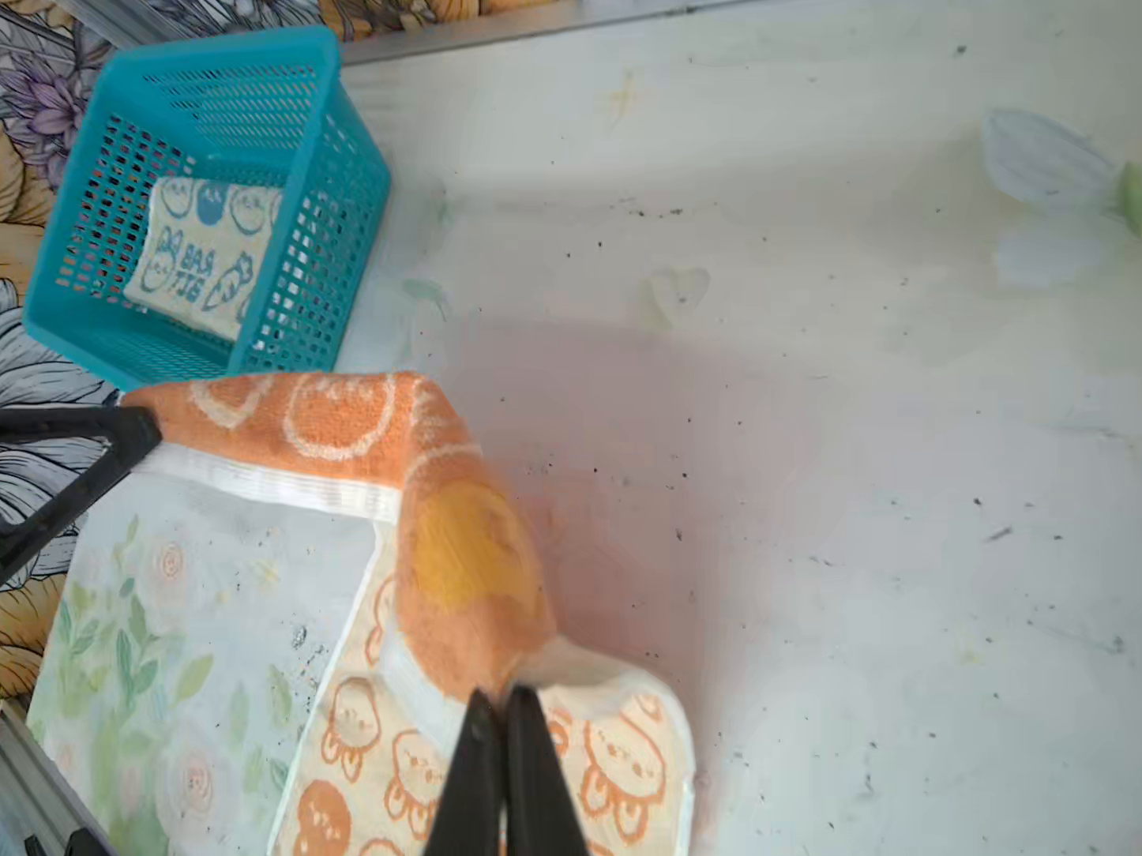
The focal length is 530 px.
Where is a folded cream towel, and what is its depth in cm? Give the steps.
Location: (204, 257)
Endpoints: (179, 321), (221, 183)
Apparent size = sqrt((221 - 179)^2 + (321 - 183)^2) = 144 px
True size: about 12.4 cm
Distance from the camera = focal length * true size / apparent size = 530 * 12.4 / 144 = 45.6 cm
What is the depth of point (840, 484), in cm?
26.0
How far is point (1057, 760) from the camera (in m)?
0.210
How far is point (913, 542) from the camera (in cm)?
24.3
